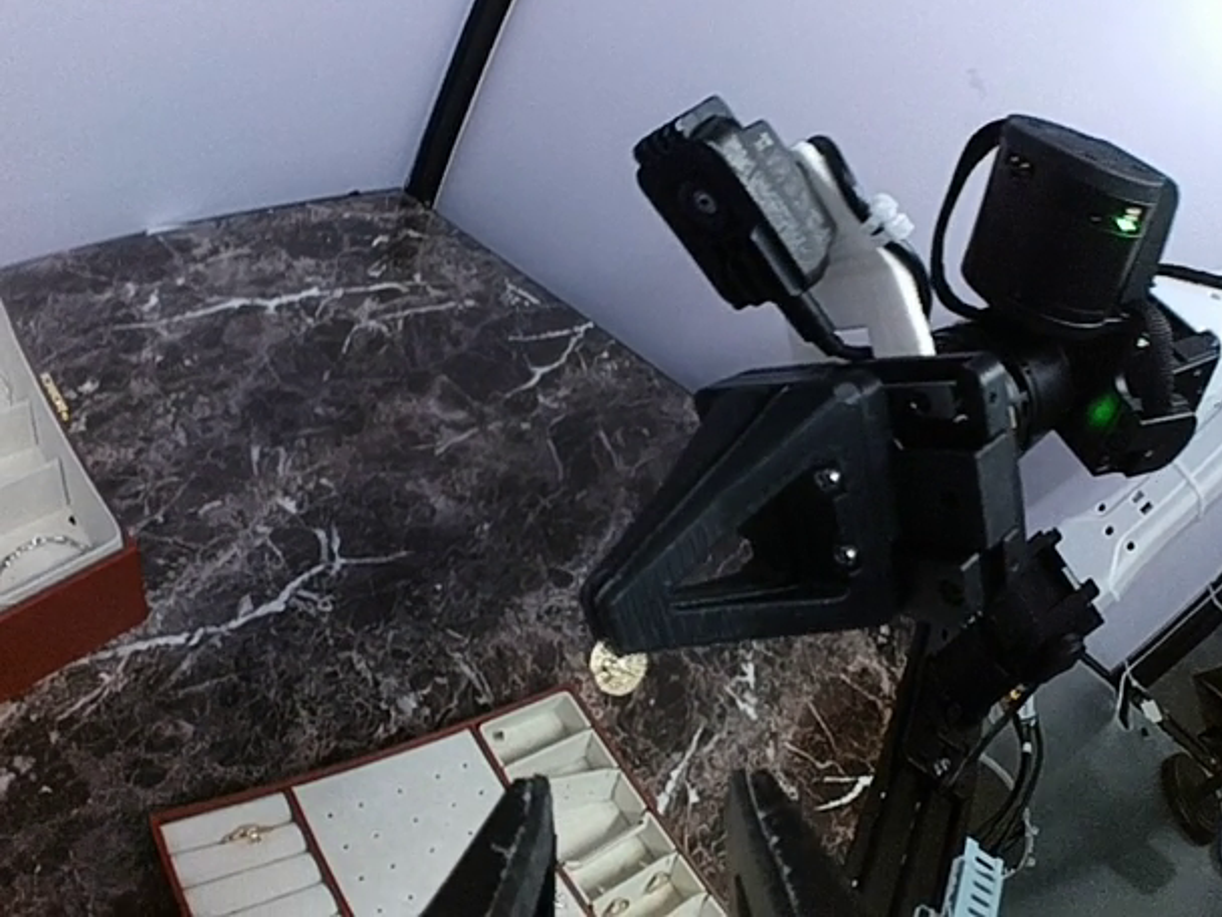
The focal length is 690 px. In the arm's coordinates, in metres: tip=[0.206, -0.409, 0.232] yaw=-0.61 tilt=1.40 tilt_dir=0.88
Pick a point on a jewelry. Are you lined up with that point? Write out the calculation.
Jewelry: at (43, 539)
Spot straight below the gripper: below the picture
Offset right in the picture ≈ -0.232 m
Offset up in the picture ≈ 0.139 m
Picture right, in the arm's axes = (cos(yaw), sin(yaw)) = (cos(-0.61), sin(-0.61)) = (0.820, -0.573)
Picture up, in the arm's axes = (-sin(yaw), cos(yaw)) = (0.573, 0.820)
Move = offset right * picture right + offset up * picture up = -0.232 * (0.820, -0.573) + 0.139 * (0.573, 0.820) = (-0.111, 0.247) m
Target = tip + move = (0.206, -0.409) + (-0.111, 0.247) = (0.095, -0.162) m
Distance to move = sqrt((-0.111)^2 + 0.247^2) = 0.271 m
Lined up (within 0.02 m)? 0.271 >= 0.02, so no
